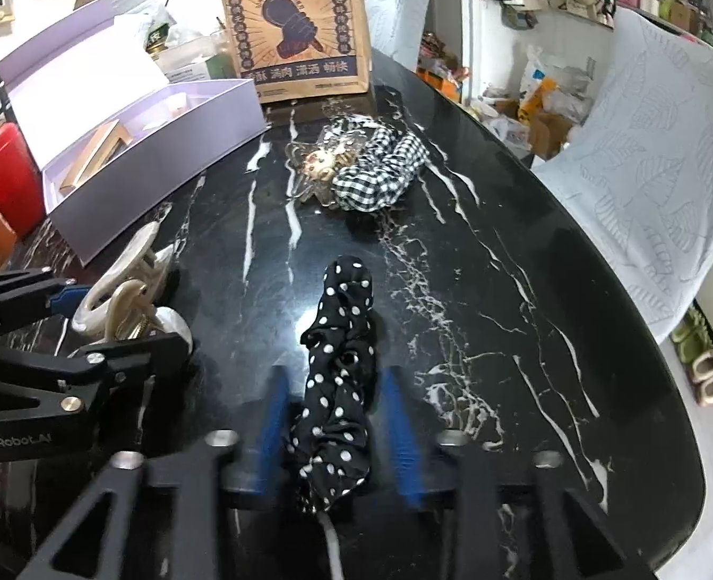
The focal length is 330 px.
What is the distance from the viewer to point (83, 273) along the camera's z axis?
0.196 meters

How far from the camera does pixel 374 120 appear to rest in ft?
0.921

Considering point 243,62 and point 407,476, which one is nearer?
point 407,476

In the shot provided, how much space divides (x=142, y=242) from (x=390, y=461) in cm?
16.3

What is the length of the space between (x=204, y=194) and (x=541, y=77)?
2026 millimetres

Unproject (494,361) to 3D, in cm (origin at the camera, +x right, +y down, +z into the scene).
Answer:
(6.0, 3.1, 13.1)

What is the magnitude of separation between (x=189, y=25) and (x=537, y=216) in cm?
61.2

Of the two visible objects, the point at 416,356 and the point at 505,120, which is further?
the point at 505,120

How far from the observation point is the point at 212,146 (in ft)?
0.837

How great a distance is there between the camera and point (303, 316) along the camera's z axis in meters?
0.155

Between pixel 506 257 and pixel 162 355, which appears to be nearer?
pixel 162 355

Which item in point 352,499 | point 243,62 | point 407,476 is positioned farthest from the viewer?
point 243,62

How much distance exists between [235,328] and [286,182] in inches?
4.88

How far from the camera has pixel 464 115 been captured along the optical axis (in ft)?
0.919

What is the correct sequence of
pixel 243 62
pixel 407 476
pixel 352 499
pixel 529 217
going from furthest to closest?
pixel 243 62 > pixel 529 217 > pixel 352 499 > pixel 407 476

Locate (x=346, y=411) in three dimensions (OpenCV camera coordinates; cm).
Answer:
(-0.3, 4.1, 10.5)

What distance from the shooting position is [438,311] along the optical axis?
5.86 inches

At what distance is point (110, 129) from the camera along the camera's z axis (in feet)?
0.852

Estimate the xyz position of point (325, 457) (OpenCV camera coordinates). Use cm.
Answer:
(-0.9, 5.4, 9.4)

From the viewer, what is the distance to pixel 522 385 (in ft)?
0.401

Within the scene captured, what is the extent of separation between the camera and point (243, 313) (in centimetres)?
15.8

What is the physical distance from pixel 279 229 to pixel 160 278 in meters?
0.079

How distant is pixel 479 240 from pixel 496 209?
33mm
